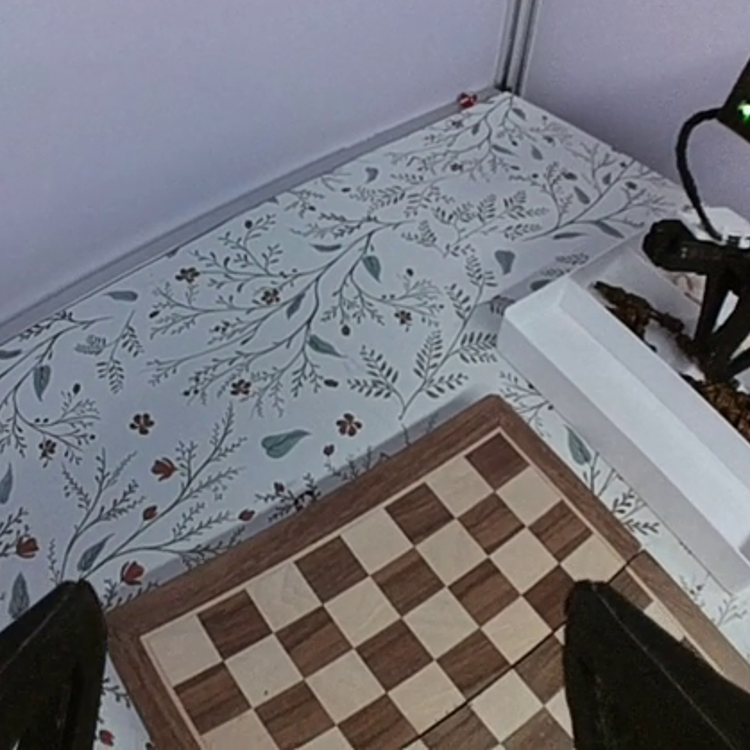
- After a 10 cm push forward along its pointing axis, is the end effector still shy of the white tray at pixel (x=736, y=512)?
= yes
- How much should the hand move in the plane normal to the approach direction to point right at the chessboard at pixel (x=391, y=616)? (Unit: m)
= 0.031 to the right, 0.186 down
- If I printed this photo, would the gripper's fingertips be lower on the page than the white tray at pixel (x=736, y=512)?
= yes
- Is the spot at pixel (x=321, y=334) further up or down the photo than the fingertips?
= up
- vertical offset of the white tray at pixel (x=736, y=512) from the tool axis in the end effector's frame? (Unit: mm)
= 191 down
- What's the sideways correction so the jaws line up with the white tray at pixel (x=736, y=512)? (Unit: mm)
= 285 to the right
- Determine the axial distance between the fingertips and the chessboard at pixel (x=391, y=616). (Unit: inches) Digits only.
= 5.3
